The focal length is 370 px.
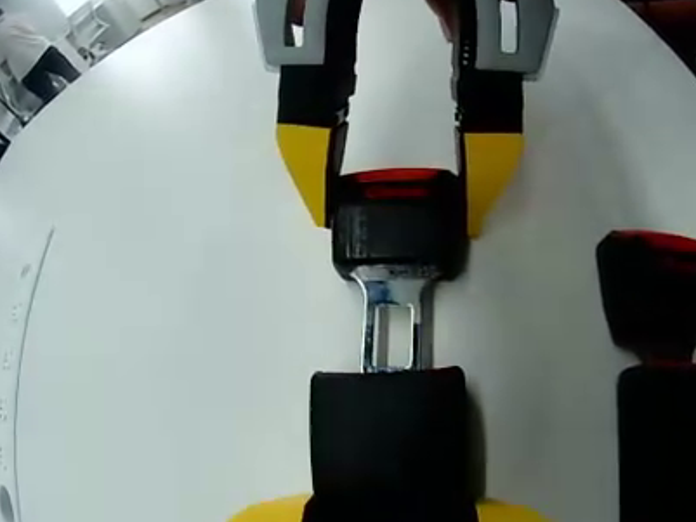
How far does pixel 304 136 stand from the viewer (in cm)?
12.8

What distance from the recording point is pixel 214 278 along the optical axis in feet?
0.583

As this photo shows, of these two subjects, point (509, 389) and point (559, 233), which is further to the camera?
point (559, 233)

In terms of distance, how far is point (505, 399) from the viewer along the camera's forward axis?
121 mm

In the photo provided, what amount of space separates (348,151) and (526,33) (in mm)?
115

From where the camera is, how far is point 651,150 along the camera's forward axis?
15.3 centimetres

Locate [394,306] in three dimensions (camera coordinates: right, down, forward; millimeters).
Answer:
(19, 18, 148)

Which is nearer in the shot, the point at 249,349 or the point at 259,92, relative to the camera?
the point at 249,349

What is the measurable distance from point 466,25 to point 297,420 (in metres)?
0.158

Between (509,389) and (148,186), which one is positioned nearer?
(509,389)

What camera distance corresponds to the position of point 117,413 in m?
0.160

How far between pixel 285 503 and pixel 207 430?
74 millimetres

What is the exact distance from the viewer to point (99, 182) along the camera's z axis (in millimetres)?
260

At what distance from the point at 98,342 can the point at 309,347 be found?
14.3 cm

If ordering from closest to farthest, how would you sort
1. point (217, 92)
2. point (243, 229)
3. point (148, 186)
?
1. point (243, 229)
2. point (148, 186)
3. point (217, 92)

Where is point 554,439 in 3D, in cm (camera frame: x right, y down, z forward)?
(7.6, 6.5, 10.9)

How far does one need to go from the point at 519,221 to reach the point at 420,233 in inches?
2.08

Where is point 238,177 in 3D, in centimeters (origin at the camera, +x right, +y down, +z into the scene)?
(-6.4, -5.0, 20.6)

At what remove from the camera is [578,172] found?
15.6cm

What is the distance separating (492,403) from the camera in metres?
0.122

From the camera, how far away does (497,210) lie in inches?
6.15

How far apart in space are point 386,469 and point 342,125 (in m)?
0.119

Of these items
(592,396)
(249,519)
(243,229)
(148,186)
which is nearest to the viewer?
(249,519)
